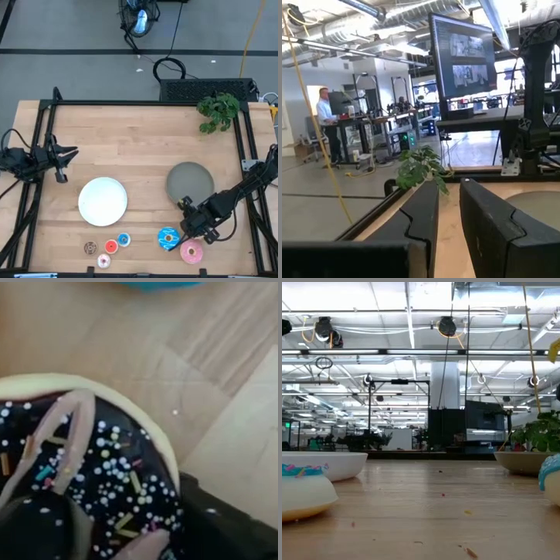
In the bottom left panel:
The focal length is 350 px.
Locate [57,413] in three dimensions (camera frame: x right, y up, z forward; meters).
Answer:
(-0.019, 0.002, 0.079)

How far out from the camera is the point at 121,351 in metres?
0.102

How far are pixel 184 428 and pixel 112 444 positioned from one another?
0.107 ft

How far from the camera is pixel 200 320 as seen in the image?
4.13 inches

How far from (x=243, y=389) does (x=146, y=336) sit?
0.108 feet

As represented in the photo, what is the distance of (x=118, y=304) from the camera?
10.1cm

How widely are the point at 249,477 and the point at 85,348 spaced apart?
6.3 cm

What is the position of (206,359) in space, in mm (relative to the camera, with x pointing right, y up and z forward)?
(19, 18, 106)

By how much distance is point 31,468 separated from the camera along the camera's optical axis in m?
0.079

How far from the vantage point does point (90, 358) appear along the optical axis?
101 mm

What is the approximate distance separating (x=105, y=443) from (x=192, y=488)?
3.0cm

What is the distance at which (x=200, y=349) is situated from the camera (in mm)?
106

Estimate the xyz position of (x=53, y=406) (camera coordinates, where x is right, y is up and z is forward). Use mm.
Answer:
(-20, 3, 79)

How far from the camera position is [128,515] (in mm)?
83

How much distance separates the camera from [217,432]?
0.110 metres

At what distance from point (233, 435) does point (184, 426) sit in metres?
0.015

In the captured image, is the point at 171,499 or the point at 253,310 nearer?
the point at 171,499

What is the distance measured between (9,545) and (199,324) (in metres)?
0.079

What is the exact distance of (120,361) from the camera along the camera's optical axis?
10.3 centimetres

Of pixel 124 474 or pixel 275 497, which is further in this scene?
pixel 275 497
